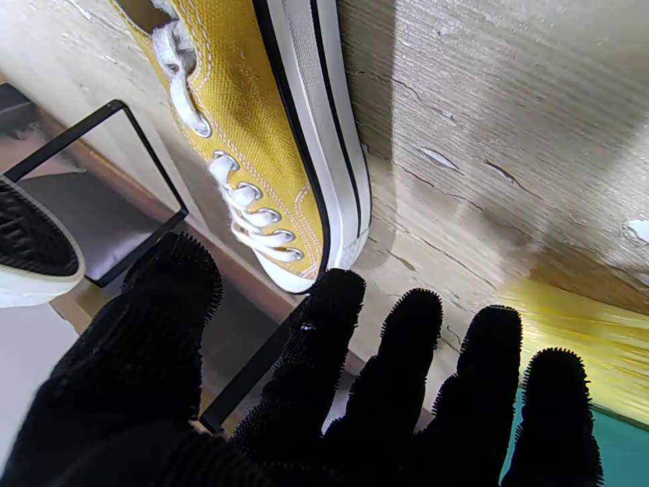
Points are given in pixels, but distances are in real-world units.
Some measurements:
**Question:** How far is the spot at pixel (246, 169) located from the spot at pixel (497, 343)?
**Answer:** 11 cm

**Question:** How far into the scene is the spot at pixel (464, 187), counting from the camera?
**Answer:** 15 cm

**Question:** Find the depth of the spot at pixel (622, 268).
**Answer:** 12 cm

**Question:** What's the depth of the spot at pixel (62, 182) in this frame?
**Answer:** 62 cm

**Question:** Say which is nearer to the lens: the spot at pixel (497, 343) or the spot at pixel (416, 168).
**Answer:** The spot at pixel (497, 343)

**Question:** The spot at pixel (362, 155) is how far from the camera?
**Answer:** 17 cm

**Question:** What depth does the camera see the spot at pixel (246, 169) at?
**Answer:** 15 cm

